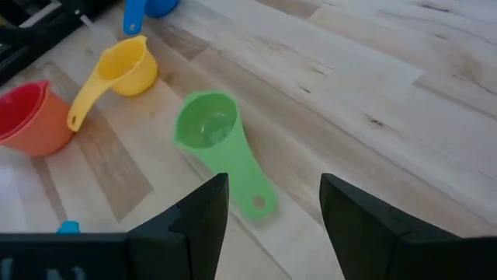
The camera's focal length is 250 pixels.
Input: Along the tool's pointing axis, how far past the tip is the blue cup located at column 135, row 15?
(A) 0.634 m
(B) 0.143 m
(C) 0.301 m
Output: (C)
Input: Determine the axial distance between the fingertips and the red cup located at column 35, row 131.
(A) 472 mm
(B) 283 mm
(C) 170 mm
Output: (C)
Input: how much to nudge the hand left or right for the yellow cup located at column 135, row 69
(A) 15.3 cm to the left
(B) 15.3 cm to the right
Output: (A)
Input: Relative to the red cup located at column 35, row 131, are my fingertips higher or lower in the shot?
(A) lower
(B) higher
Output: (A)
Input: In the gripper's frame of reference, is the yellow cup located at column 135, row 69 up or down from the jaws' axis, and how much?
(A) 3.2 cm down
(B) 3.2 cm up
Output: (B)
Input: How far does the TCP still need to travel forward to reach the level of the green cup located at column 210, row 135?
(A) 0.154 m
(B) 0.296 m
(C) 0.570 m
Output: (A)
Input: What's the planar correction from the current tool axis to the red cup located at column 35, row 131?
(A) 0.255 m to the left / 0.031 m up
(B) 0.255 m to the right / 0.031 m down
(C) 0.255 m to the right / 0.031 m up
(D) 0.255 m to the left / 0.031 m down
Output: (D)
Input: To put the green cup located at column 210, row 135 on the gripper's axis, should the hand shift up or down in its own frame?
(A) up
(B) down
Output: (B)
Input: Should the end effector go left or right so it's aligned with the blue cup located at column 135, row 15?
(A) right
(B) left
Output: (B)
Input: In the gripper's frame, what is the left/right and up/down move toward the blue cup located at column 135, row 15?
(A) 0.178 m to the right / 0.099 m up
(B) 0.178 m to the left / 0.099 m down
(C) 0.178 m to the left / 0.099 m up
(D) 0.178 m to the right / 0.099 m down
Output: (C)
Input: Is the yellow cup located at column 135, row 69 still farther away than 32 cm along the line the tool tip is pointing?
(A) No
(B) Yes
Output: (A)
